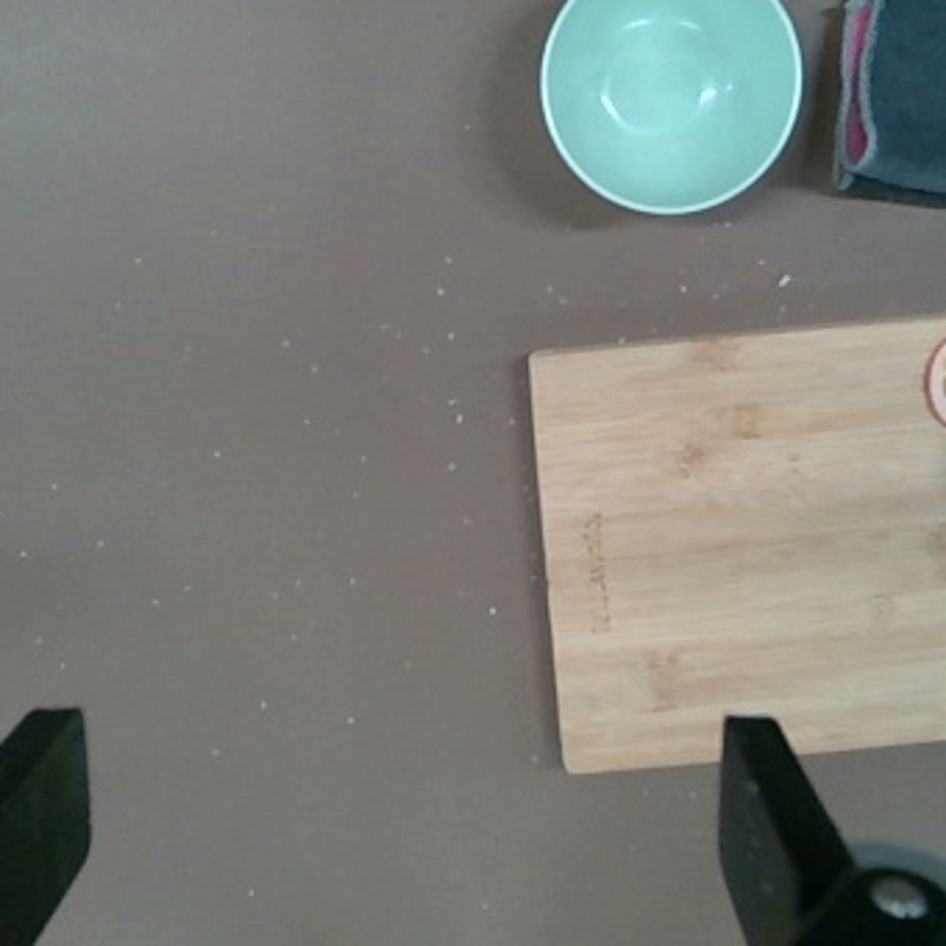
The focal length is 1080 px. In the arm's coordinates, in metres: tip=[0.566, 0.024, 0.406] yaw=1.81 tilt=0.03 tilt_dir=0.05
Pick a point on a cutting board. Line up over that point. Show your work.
Cutting board: pixel (760, 538)
Where the gripper would land: (462, 347)
Gap right in the image ≈ 0.157 m
Gap up in the image ≈ -0.102 m
Image right, in the arm's axes = (cos(yaw), sin(yaw)) = (cos(1.81), sin(1.81)) = (-0.237, 0.972)
Image up, in the arm's axes = (-sin(yaw), cos(yaw)) = (-0.972, -0.237)
Move = gap right * image right + gap up * image up = 0.157 * (-0.237, 0.972) + (-0.102) * (-0.972, -0.237) = (0.062, 0.177) m
Target = tip + move = (0.566, 0.024) + (0.062, 0.177) = (0.628, 0.201) m
Distance to move = sqrt(0.062^2 + 0.177^2) = 0.188 m
Lined up before the move (within 0.02 m)? 0.188 >= 0.02, so no
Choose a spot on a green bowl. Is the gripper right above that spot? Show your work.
Green bowl: pixel (674, 51)
Where the gripper would land: (462, 347)
Gap right in the image ≈ 0.106 m
Gap up in the image ≈ 0.148 m
Image right, in the arm's axes = (cos(yaw), sin(yaw)) = (cos(1.81), sin(1.81)) = (-0.237, 0.972)
Image up, in the arm's axes = (-sin(yaw), cos(yaw)) = (-0.972, -0.237)
Move = gap right * image right + gap up * image up = 0.106 * (-0.237, 0.972) + 0.148 * (-0.972, -0.237) = (-0.169, 0.068) m
Target = tip + move = (0.566, 0.024) + (-0.169, 0.068) = (0.397, 0.092) m
Distance to move = sqrt((-0.169)^2 + 0.068^2) = 0.182 m
Lined up (within 0.02 m)? 0.182 >= 0.02, so no
